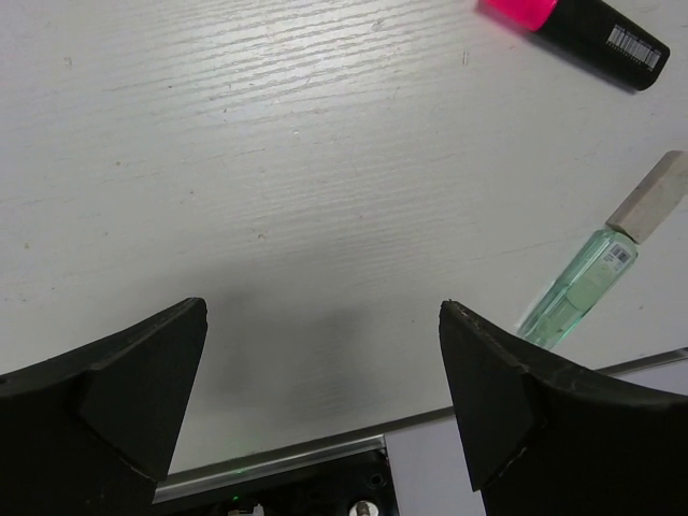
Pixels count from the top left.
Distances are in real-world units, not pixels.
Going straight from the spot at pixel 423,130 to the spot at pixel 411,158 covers 0.016 m.
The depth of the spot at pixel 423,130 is 0.226 m.
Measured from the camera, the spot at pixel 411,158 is 0.229 m away.
